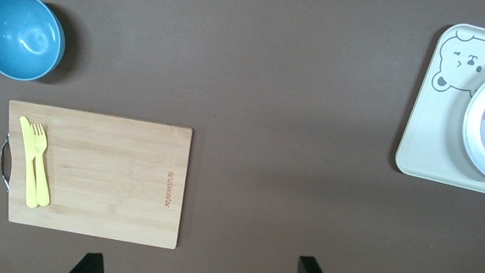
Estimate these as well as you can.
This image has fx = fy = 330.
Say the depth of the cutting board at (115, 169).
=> 60.6 centimetres.
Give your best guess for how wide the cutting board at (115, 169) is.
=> 32.4 centimetres.
